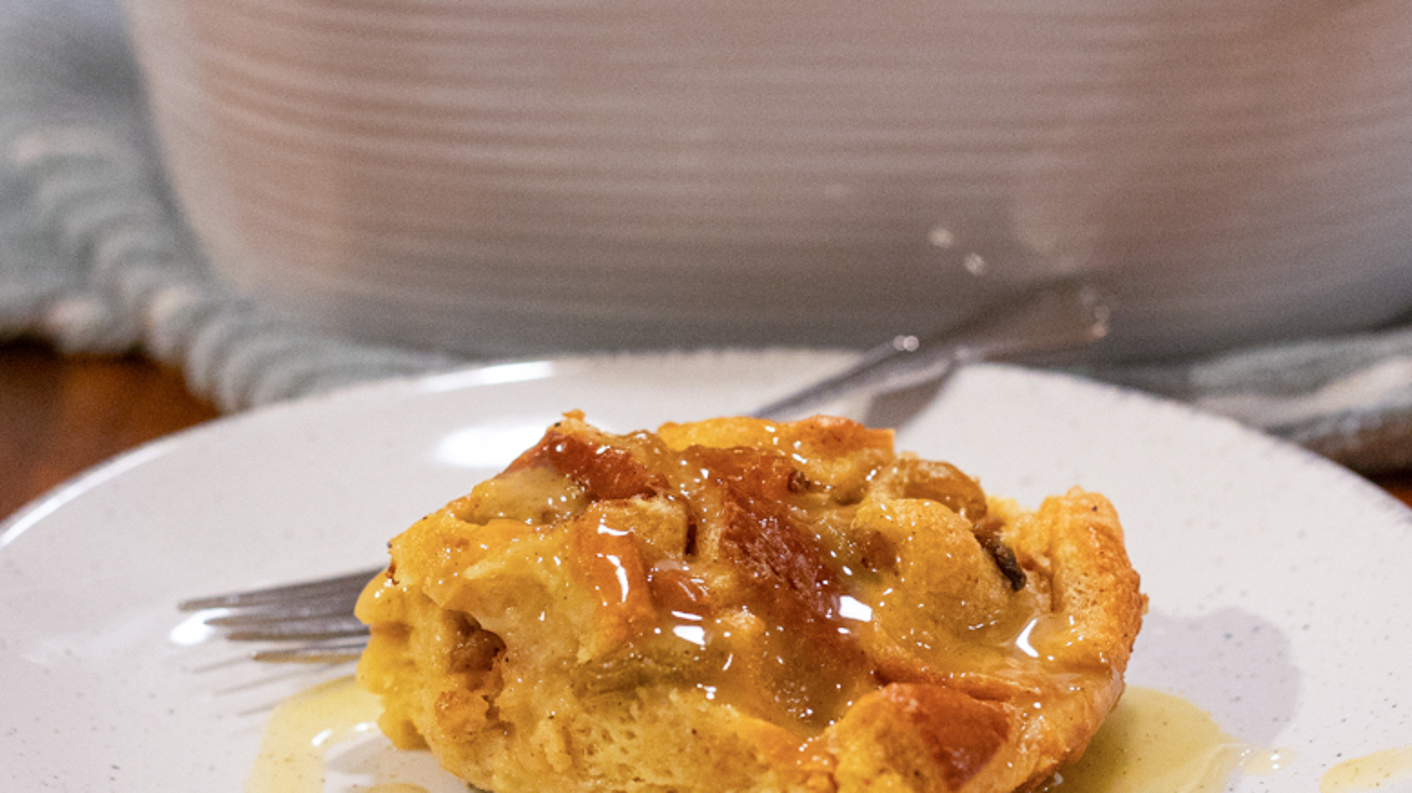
The ribbed dish exterior near 812,140 appears at a camera distance of 467 millimetres.
The camera is separated from the fork tines near 293,617 by 394 millimetres.
Between the spot at pixel 1180,619 and the spot at pixel 968,169, the one that lies farther from the camera is the spot at pixel 968,169.
The spot at pixel 1195,690 sits 376 millimetres from the camera.
